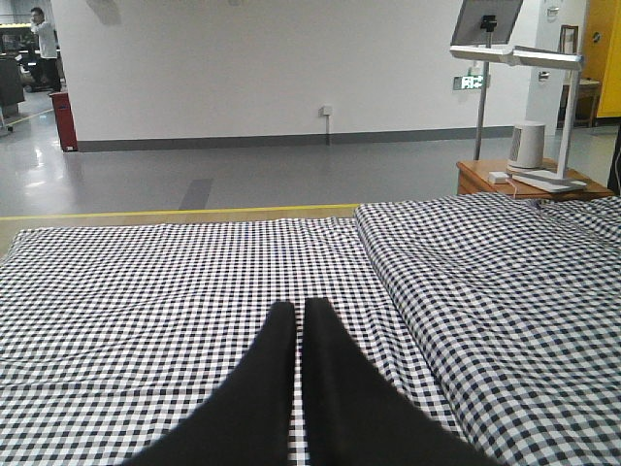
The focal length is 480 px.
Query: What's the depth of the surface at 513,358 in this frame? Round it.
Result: 29 inches
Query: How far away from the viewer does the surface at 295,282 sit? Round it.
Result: 44 inches
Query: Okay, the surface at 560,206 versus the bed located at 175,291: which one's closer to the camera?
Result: the bed located at 175,291
